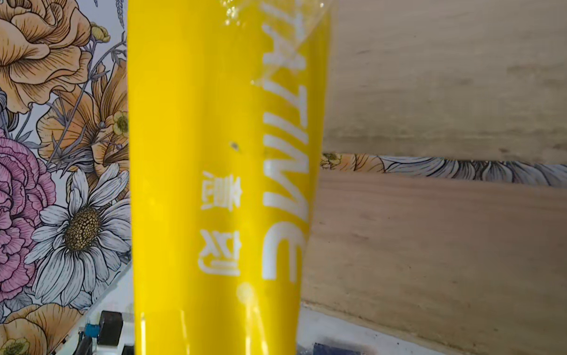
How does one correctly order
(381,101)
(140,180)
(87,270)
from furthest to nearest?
(87,270), (381,101), (140,180)

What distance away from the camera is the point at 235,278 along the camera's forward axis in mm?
63

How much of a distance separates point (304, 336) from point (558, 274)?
1.093 feet

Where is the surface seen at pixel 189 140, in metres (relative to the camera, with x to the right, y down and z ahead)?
(-0.020, -0.007, 0.066)

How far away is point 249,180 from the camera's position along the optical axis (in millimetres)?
68

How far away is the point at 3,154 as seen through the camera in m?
0.494

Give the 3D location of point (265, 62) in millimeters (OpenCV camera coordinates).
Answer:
(-5, -23, 72)

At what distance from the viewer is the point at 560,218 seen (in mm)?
379

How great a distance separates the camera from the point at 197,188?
0.212ft

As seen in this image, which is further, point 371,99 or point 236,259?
point 371,99

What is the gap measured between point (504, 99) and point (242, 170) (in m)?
0.161

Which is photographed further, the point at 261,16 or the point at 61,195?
the point at 61,195

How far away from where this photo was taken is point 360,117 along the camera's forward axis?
0.649 feet

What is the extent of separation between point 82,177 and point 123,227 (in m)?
0.171

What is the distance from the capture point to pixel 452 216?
401 millimetres

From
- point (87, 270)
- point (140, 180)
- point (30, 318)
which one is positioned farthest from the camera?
point (87, 270)

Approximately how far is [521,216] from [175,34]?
41.7cm

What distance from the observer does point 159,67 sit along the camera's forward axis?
0.067 meters

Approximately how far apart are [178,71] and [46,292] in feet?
2.573

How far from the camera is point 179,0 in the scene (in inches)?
2.71

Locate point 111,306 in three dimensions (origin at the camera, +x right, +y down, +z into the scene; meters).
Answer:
(-0.391, 0.277, 0.639)

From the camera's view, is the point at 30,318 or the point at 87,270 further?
the point at 87,270

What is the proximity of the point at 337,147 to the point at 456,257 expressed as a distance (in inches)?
9.44
